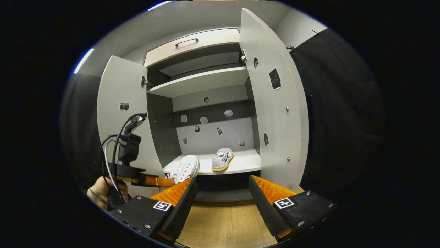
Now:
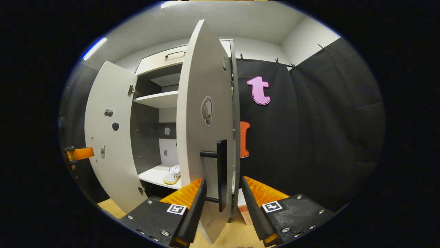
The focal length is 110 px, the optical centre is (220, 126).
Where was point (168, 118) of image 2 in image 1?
[182, 106]
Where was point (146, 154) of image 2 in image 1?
[167, 145]
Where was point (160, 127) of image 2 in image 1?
[176, 116]
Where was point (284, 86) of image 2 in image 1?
hidden
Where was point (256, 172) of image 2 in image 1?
hidden
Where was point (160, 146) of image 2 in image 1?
[178, 135]
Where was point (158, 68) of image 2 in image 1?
[169, 57]
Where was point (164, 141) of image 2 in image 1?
[182, 129]
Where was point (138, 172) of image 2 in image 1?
[162, 165]
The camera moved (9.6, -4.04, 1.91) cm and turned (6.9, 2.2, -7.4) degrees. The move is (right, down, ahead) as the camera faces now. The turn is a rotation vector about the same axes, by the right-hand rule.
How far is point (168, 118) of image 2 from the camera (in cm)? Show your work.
Match in image 1: (182, 106)
Lens distortion: too large to triangulate
Depth by eye ≈ 67.6 cm
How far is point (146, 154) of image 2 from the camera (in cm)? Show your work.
Match in image 1: (167, 145)
Lens distortion: too large to triangulate
Depth by eye ≈ 54.0 cm
